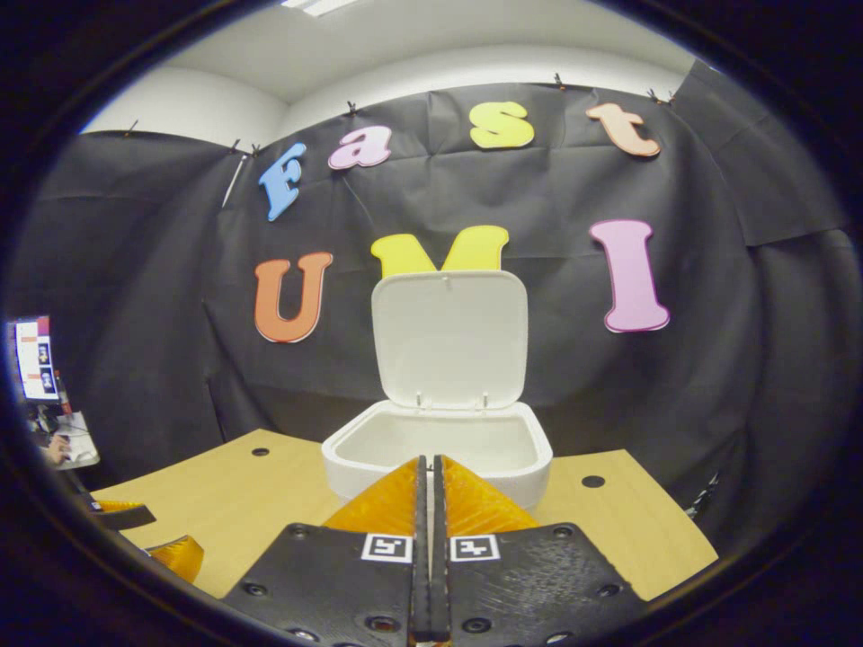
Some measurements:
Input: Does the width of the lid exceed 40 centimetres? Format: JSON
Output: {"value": false}
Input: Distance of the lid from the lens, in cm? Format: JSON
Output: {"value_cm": 35.6}
